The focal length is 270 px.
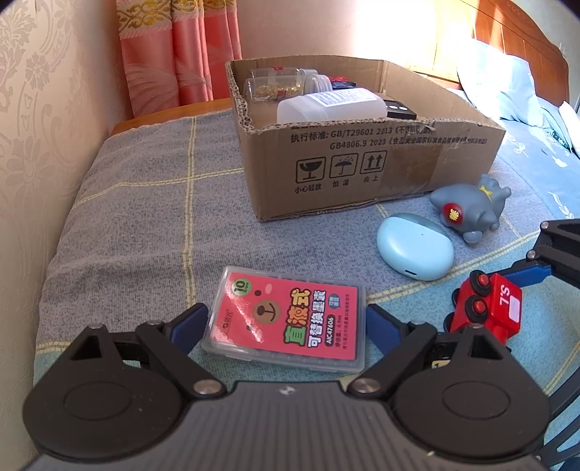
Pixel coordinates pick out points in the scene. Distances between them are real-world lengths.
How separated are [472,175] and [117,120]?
529 mm

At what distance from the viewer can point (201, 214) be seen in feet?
0.690

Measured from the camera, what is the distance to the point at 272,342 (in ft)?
0.445

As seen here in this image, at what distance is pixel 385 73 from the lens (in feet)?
1.161

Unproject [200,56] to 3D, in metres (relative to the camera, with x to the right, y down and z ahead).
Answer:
(-0.156, -0.339, 0.384)

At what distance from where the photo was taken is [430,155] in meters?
0.190

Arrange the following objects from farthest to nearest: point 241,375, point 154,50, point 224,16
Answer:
1. point 224,16
2. point 154,50
3. point 241,375

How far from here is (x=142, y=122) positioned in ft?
1.085

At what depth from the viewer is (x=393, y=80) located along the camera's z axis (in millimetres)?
346

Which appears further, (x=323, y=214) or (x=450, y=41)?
(x=450, y=41)

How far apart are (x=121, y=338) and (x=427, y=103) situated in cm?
39.4

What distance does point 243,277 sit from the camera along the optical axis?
0.522 ft

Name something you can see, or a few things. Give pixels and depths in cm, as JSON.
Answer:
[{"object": "red toy", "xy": [489, 304], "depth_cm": 13.0}, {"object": "cardboard box", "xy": [363, 163], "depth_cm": 18.2}, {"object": "pink card case", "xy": [286, 322], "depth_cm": 14.2}]

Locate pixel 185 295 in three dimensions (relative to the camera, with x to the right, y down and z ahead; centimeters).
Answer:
(-6.6, 3.3, 16.4)

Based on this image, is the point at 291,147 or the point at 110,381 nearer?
the point at 110,381

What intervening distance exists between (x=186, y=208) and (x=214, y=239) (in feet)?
0.147

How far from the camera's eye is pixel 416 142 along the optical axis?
17.6 cm

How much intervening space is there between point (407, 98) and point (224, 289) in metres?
0.366
